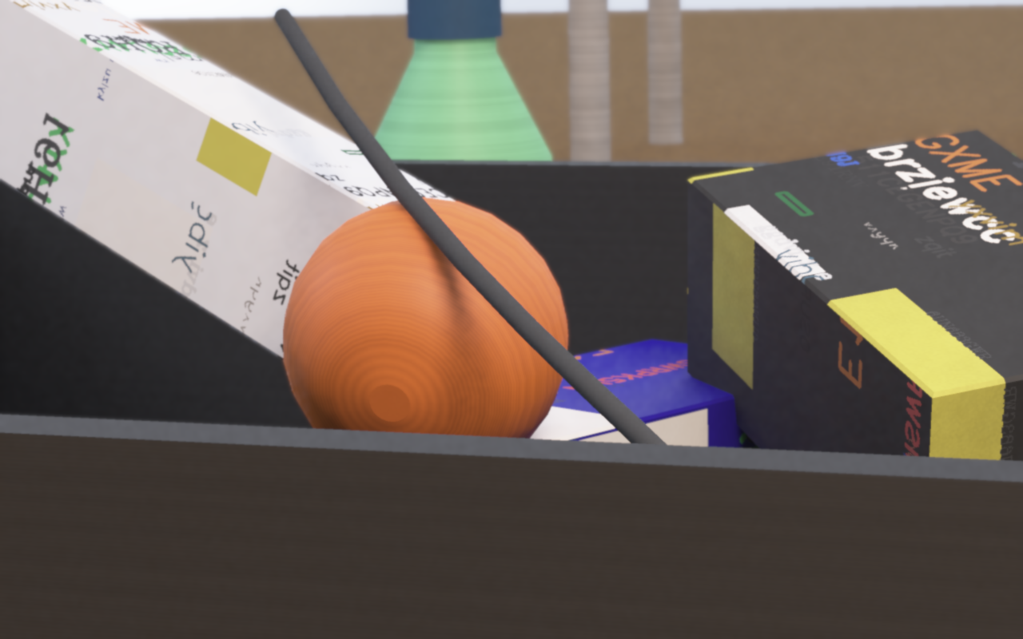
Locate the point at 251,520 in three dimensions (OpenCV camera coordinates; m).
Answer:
(-0.037, 0.029, 0.356)

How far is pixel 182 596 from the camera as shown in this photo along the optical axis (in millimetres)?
361

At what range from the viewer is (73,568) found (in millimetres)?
366

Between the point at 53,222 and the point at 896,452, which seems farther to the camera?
the point at 53,222

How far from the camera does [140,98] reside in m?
0.622

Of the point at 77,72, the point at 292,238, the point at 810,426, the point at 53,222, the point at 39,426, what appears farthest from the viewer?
the point at 53,222

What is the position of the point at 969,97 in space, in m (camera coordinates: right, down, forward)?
(0.466, -0.226, 2.553)

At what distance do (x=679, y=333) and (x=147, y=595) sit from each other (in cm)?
38.9

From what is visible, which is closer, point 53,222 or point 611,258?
point 611,258

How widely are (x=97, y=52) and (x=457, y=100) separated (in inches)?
6.66

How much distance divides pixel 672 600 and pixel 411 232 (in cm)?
20.0

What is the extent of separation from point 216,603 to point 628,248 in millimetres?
391

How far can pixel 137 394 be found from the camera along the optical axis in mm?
797

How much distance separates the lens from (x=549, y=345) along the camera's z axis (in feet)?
1.563

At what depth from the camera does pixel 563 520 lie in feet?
1.118

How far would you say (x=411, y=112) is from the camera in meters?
0.778

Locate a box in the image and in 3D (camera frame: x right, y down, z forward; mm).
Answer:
(865, 299), at (76, -4, 537)

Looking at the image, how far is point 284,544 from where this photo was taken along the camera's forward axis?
0.355 m
